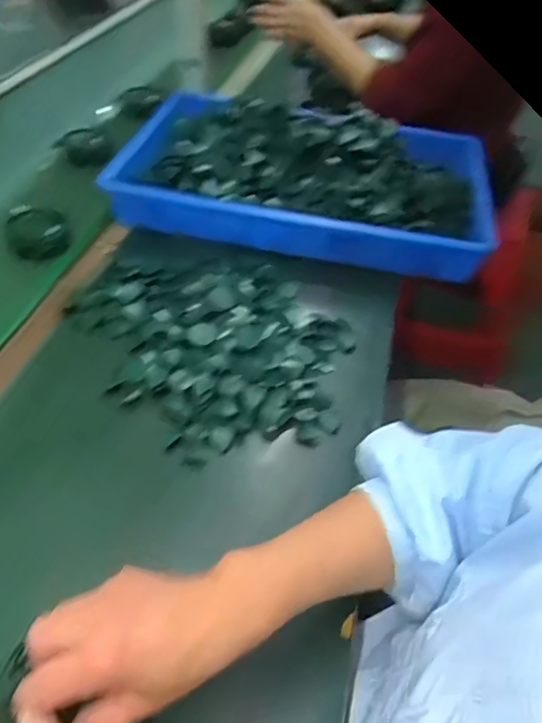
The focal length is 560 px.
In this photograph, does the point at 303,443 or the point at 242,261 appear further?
the point at 242,261

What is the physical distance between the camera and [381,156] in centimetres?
90.3

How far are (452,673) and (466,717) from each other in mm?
24

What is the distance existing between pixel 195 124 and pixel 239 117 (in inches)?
3.99

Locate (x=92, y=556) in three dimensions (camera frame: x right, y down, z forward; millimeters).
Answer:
(-175, 191, 543)

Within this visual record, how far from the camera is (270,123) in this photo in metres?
0.918

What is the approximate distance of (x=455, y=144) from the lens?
3.215 ft

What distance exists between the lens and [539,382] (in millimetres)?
1687

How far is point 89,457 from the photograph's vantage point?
0.537m

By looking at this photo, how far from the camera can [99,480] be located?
0.541 m

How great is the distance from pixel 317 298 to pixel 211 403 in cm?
23.8

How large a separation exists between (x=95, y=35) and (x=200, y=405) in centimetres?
102.5

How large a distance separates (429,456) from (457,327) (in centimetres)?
129.4

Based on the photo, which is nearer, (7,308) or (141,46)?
(7,308)

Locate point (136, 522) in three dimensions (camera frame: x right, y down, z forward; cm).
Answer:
(-13.3, 16.0, 55.0)

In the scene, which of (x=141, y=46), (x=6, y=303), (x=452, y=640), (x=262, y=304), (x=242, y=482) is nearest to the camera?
(x=452, y=640)

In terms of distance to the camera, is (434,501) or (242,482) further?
(242,482)

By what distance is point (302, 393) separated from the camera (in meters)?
0.631

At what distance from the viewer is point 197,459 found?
21.91 inches

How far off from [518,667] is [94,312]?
22.79 inches

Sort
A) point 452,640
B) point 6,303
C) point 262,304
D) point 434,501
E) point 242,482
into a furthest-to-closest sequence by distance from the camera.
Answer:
1. point 6,303
2. point 262,304
3. point 242,482
4. point 434,501
5. point 452,640

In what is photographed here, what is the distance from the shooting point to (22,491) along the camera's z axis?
52.4 centimetres

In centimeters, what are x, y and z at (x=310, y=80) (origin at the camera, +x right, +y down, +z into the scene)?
(9.7, -69.3, 137.2)
